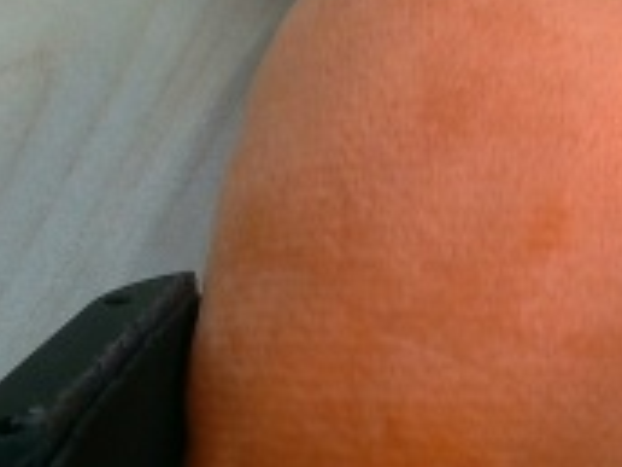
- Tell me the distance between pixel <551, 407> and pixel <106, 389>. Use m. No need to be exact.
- approx. 0.04 metres
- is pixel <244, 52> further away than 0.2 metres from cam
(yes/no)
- no
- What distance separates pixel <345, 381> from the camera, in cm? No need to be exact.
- approx. 7 centimetres
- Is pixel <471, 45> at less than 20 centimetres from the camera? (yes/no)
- yes
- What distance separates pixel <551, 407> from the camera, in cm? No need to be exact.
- approx. 6 centimetres
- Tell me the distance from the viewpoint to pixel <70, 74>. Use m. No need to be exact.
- approx. 0.13 metres
